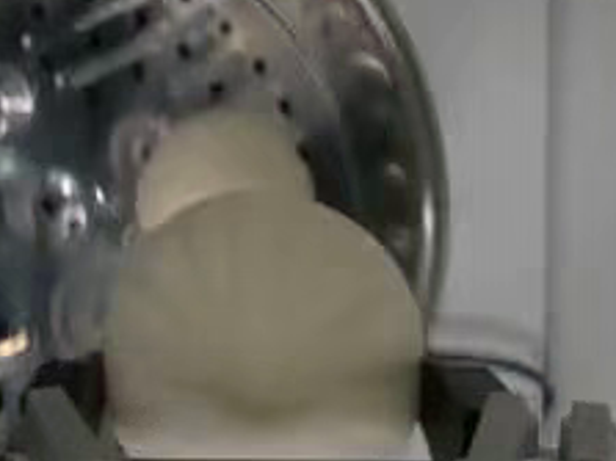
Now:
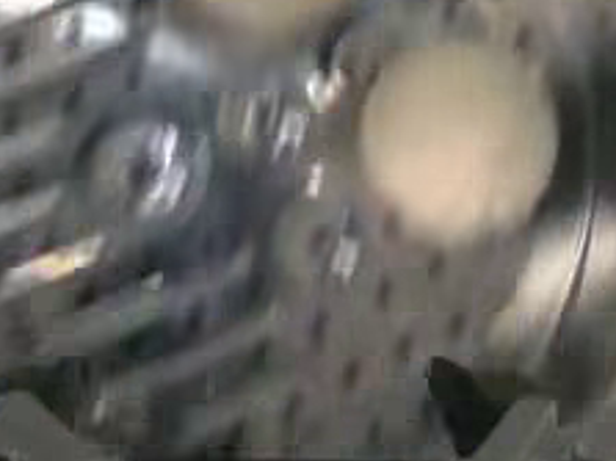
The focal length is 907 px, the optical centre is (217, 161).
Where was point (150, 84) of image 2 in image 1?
out of view
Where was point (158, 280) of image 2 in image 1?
out of view
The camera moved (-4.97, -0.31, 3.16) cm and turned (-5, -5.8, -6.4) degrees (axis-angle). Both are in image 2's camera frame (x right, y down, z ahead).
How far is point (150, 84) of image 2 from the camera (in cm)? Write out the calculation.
Same point in image 1: out of view, so can't triangulate
Depth ≈ 34.8 cm
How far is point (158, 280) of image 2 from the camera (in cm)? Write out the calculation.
Same point in image 1: out of view, so can't triangulate
Depth ≈ 33.4 cm
